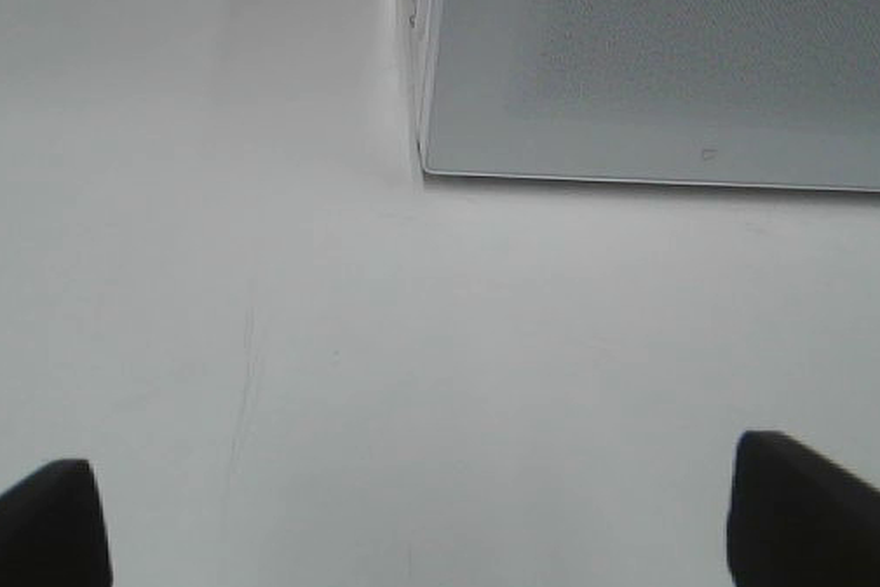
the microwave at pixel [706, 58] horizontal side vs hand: Right.
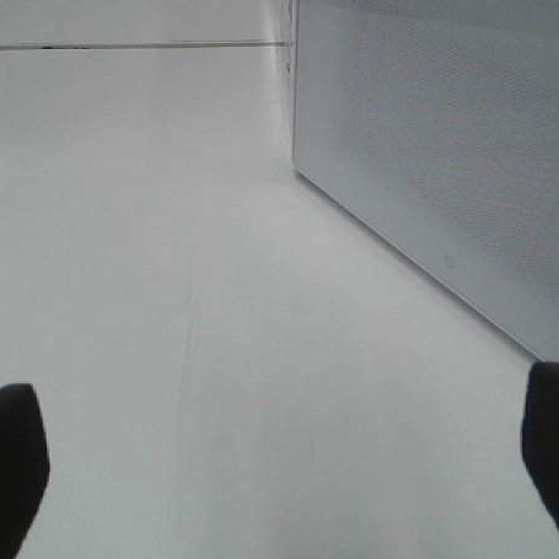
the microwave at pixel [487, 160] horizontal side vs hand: Right.
